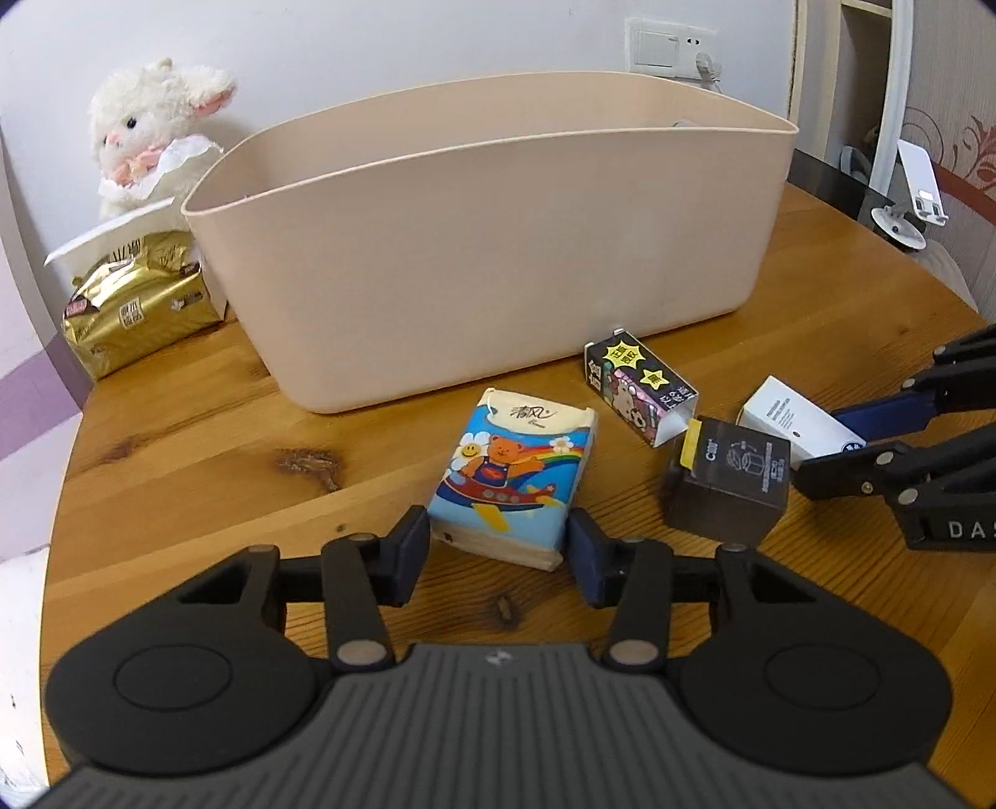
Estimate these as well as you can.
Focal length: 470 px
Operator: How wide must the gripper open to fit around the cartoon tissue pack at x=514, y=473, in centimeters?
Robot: 4.5 cm
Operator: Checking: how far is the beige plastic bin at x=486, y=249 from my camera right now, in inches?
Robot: 6.5 in
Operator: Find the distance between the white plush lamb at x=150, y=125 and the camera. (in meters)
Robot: 0.257 m
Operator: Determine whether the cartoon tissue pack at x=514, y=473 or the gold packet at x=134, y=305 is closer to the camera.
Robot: The cartoon tissue pack
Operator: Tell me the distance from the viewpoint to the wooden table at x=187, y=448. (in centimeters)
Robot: 21.5 cm
